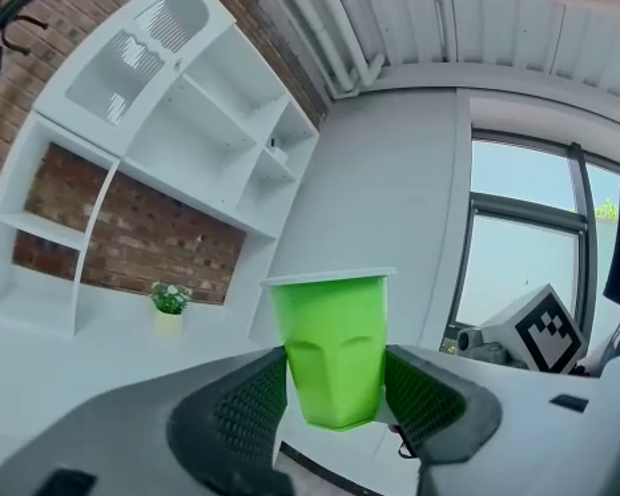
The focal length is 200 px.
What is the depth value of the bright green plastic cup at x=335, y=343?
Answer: I'd say 82 millimetres.
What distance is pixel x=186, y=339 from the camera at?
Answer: It's roughly 706 millimetres from the lens.
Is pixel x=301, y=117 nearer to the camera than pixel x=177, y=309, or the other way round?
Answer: That would be pixel x=177, y=309.
